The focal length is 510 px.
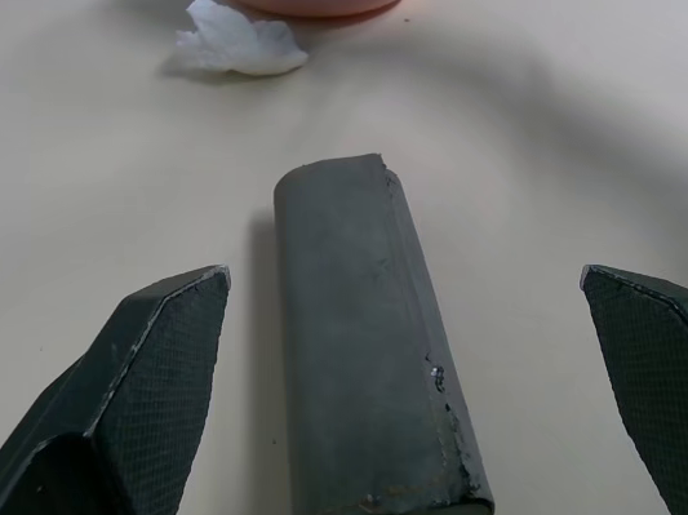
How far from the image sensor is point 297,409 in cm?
16.8

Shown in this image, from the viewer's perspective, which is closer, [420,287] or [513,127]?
[420,287]

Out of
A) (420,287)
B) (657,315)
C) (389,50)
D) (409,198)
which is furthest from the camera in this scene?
(389,50)

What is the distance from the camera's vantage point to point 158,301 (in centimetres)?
7.6

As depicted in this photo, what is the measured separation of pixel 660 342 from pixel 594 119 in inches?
11.23

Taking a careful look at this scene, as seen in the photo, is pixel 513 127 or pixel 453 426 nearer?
pixel 453 426

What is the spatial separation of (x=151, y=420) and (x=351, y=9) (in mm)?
382

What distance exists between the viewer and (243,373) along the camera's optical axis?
20.9cm

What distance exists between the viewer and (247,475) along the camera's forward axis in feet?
0.605

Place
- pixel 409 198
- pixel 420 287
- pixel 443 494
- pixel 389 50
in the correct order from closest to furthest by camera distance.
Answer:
pixel 443 494 < pixel 420 287 < pixel 409 198 < pixel 389 50

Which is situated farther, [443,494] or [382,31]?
[382,31]

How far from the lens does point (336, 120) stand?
0.315m

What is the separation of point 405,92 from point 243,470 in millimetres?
251

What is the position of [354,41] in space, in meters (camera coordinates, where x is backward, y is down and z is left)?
(-0.377, -0.164, -0.008)

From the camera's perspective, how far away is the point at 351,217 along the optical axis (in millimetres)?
209

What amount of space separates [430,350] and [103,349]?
0.388 feet

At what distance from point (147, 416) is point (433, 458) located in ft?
0.326

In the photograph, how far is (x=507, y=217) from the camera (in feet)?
0.854

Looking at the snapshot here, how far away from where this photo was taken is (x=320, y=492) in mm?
146

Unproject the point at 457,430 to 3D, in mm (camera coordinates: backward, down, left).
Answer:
(-149, 51, -33)

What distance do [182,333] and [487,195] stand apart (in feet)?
0.724

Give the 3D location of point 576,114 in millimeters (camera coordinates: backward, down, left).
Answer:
(-320, -93, -151)

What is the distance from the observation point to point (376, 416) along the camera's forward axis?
0.157 meters
